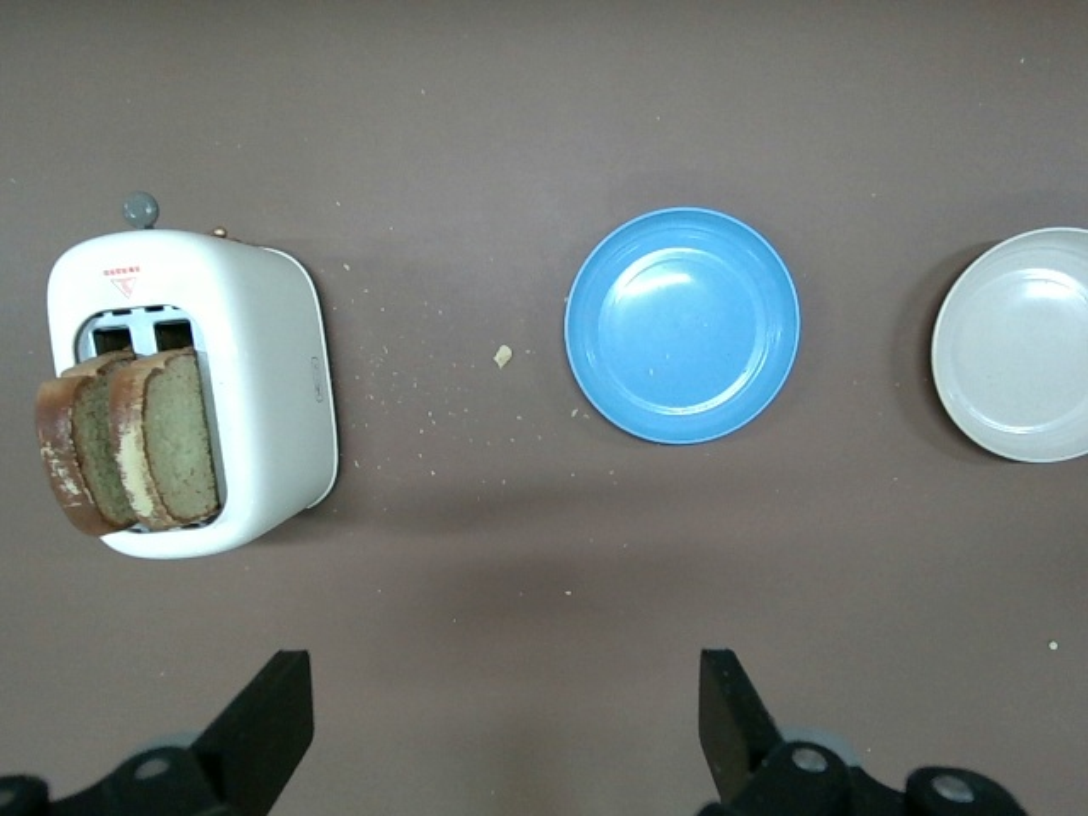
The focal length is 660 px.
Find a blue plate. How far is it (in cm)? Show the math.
Pixel: (682, 305)
Opposite edges: (682, 208), (682, 442)
Span in the image = 442 − 208 = 234 px
Physical span ≈ 20.0 cm
Depth = focal length × physical span / span in the image = 660 × 20.0 / 234 = 56.4 cm
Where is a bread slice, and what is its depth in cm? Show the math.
Pixel: (157, 395)
Opposite edges: (148, 357), (175, 526)
Span in the image = √((175 − 148)² + (526 − 357)²) = 171 px
Physical span ≈ 10.3 cm
Depth = focal length × physical span / span in the image = 660 × 10.3 / 171 = 39.8 cm
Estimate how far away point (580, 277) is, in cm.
55.8
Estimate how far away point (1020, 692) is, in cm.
61.5
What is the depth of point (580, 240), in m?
0.575
